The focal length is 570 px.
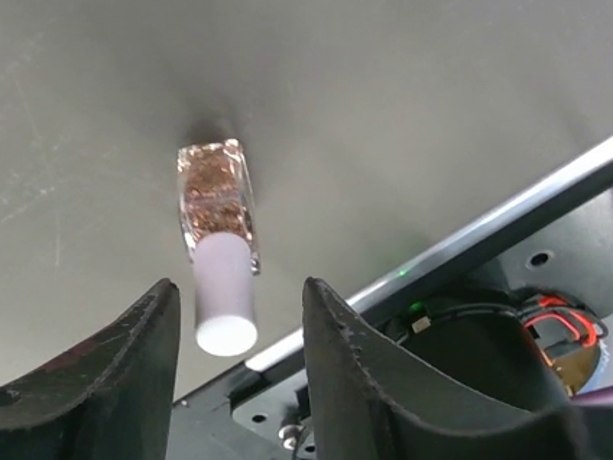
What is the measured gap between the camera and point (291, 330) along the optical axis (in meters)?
0.244

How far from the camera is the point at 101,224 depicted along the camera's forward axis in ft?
0.632

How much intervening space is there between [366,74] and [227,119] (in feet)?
0.147

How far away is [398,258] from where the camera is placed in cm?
22.6

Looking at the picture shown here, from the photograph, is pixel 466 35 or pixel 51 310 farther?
pixel 51 310

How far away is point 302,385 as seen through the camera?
0.255 metres

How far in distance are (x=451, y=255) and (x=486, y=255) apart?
0.013 m

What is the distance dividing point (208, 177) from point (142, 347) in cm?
7.5

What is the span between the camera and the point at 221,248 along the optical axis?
0.151 m

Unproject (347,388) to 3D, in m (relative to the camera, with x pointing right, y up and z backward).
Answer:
(0.006, -0.023, -0.085)

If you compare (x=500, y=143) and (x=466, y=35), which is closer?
(x=466, y=35)

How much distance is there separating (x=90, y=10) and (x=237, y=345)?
97 mm

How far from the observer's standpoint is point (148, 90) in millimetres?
164

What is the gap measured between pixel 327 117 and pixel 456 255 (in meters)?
0.086

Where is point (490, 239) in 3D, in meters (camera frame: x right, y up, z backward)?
(0.071, -0.003, -0.226)

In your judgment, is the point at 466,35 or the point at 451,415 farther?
the point at 466,35

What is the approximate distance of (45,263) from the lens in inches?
7.87

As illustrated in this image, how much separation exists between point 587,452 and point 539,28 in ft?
0.542

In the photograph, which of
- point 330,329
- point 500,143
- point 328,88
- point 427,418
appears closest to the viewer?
point 427,418

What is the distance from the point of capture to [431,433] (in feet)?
0.183

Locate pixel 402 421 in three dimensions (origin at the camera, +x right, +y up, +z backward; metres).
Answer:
(0.011, -0.022, -0.066)

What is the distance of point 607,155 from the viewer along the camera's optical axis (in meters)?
0.210

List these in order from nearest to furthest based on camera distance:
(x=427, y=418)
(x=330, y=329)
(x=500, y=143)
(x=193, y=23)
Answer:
(x=427, y=418), (x=330, y=329), (x=193, y=23), (x=500, y=143)
